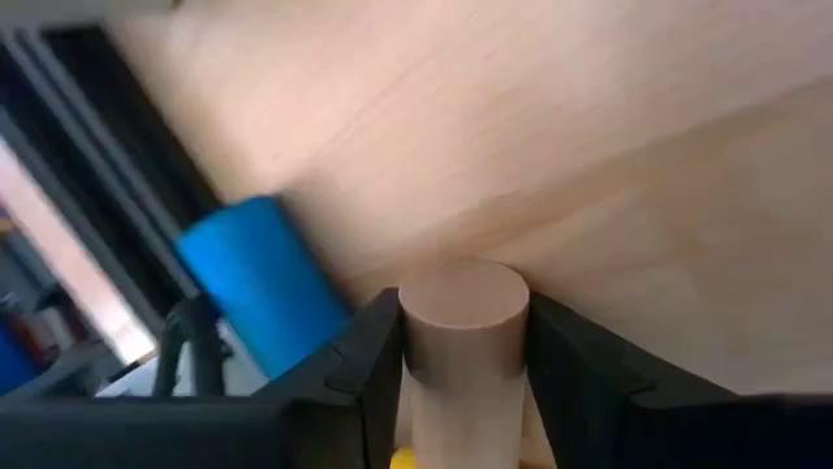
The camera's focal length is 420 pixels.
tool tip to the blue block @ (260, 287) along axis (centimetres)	0.6
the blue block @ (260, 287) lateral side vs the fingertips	left
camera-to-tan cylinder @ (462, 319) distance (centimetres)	8.7
